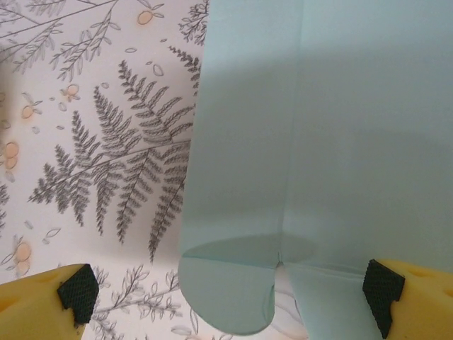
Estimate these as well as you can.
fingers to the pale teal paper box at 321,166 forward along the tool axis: 0.03 metres.
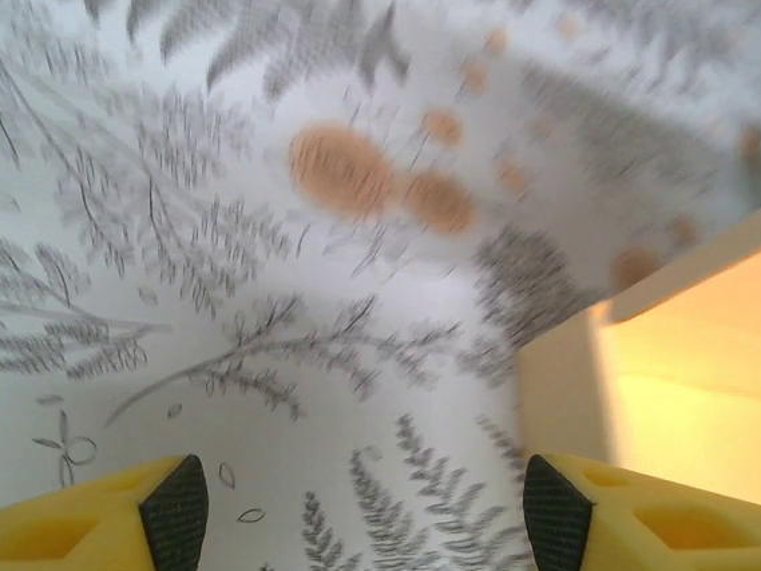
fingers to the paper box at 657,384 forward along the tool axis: 0.10 metres.
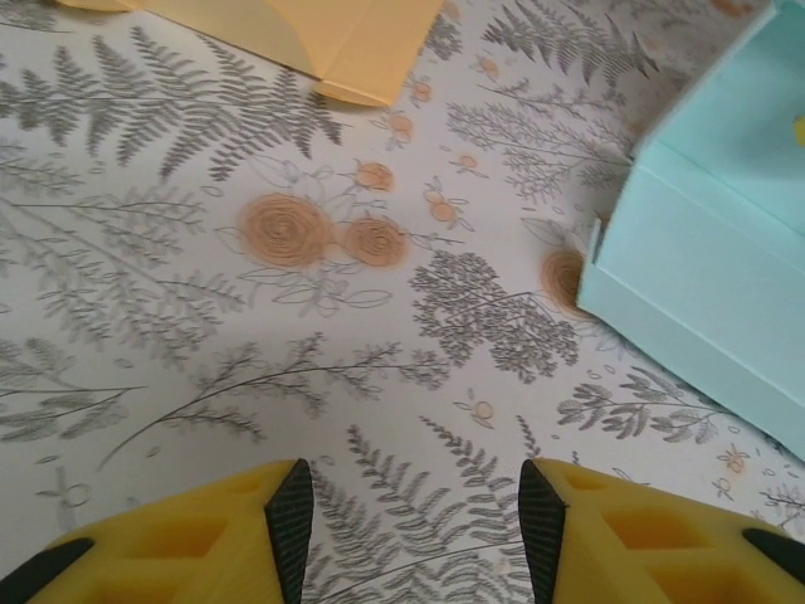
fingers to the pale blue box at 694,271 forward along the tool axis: 0.18 metres.
